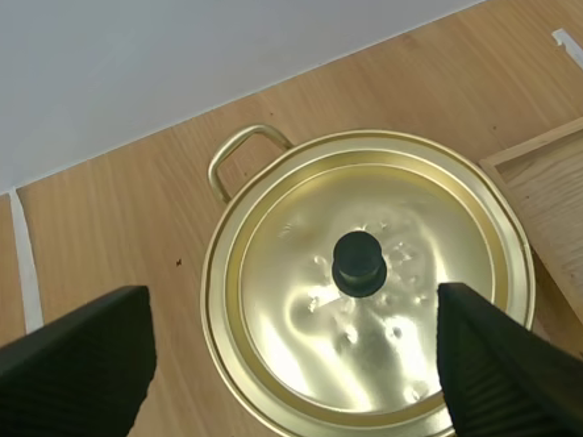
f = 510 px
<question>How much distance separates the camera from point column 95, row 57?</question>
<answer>It's roughly 34.0 centimetres from the lens.</answer>
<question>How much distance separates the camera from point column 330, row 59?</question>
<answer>It's roughly 41.6 centimetres from the lens.</answer>
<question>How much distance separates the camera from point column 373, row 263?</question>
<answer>It's roughly 23.7 centimetres from the lens.</answer>
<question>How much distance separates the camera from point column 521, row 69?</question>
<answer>It's roughly 37.8 centimetres from the lens.</answer>
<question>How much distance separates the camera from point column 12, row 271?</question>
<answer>It's roughly 39.2 centimetres from the lens.</answer>
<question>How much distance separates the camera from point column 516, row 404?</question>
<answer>It's roughly 7.4 centimetres from the lens.</answer>
